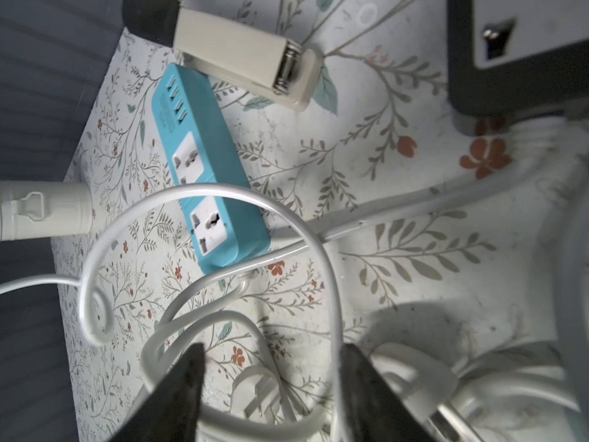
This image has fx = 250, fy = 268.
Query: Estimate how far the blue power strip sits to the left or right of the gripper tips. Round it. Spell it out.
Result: left by three centimetres
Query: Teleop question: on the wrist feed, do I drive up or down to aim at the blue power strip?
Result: up
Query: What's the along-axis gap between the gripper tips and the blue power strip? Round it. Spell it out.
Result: eight centimetres
